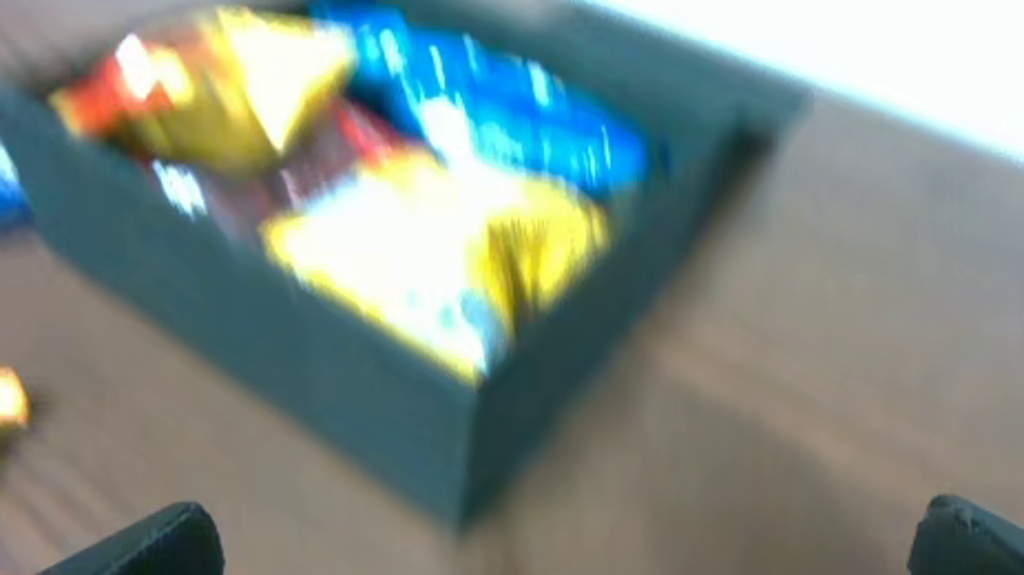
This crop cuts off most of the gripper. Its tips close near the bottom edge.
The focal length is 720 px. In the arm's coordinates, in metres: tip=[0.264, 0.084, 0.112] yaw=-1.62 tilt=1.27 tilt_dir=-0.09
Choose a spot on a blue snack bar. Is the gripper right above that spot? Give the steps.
Blue snack bar: at (545, 131)
Going straight down, the gripper lands: below the image
Gap right in the image ~ 0.001 m
Gap up in the image ~ 0.228 m
Image right, in the arm's axes = (cos(yaw), sin(yaw)) = (cos(-1.62), sin(-1.62)) = (-0.049, -0.999)
Image up, in the arm's axes = (-sin(yaw), cos(yaw)) = (0.999, -0.049)
Move = gap right * image right + gap up * image up = 0.001 * (-0.049, -0.999) + 0.228 * (0.999, -0.049) = (0.228, -0.012) m
Goal = tip + move = (0.264, 0.084) + (0.228, -0.012) = (0.492, 0.072) m
Length of the move = sqrt(0.228**2 + (-0.012)**2) = 0.228 m
Lined up (within 0.02 m)? 0.228 >= 0.02, so no
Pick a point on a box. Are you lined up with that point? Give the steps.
Box: at (441, 436)
Going straight down, the gripper lands: below the image
Gap right in the image ~ -0.023 m
Gap up in the image ~ 0.074 m
Image right, in the arm's axes = (cos(yaw), sin(yaw)) = (cos(-1.62), sin(-1.62)) = (-0.049, -0.999)
Image up, in the arm's axes = (-sin(yaw), cos(yaw)) = (0.999, -0.049)
Move = gap right * image right + gap up * image up = -0.023 * (-0.049, -0.999) + 0.074 * (0.999, -0.049) = (0.075, 0.019) m
Goal = tip + move = (0.264, 0.084) + (0.075, 0.019) = (0.339, 0.103) m
Length of the move = sqrt(0.075**2 + 0.019**2) = 0.077 m
Lined up (within 0.02 m)? 0.077 >= 0.02, so no
